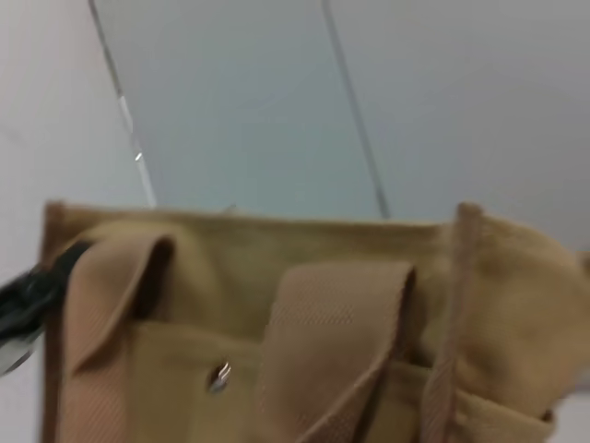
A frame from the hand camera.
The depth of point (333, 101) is 0.606 m.
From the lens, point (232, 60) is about 0.689 m away.
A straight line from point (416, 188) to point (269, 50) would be 0.236 m long.
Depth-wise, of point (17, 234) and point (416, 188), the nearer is point (416, 188).
